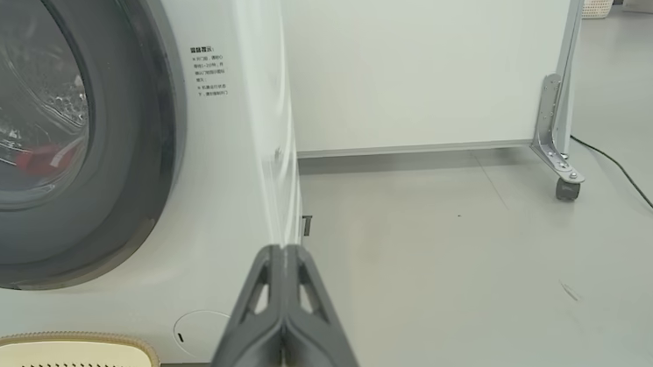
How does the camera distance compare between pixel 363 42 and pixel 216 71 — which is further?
pixel 363 42

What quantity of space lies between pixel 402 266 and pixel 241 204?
1.407 ft

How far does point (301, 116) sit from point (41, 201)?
68.3 cm

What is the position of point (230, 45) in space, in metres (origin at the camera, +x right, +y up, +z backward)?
(-0.083, 0.116, -0.378)

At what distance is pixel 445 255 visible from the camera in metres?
0.816

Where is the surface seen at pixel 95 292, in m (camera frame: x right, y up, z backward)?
(-0.289, -0.133, -0.489)

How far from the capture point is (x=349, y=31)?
976 millimetres

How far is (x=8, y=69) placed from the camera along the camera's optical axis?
442mm

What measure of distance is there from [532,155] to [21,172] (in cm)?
111.8

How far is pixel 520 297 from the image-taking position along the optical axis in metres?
0.704

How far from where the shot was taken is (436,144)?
1094 millimetres

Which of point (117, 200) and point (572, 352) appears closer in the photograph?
point (117, 200)

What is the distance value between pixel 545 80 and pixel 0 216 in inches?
41.91

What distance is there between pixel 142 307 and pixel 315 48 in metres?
0.685

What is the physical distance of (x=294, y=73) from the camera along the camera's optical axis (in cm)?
100.6

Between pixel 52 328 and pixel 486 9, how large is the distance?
3.244ft

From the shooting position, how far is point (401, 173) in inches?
44.44

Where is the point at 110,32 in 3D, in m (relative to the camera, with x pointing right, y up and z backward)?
(-0.174, 0.121, -0.345)

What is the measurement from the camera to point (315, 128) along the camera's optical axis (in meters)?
1.061

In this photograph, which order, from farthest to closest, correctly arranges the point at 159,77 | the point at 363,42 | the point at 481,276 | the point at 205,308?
the point at 363,42
the point at 481,276
the point at 205,308
the point at 159,77

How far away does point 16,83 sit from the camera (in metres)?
0.450

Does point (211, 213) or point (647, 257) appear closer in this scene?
point (211, 213)

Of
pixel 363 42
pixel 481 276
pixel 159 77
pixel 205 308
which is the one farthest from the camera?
pixel 363 42
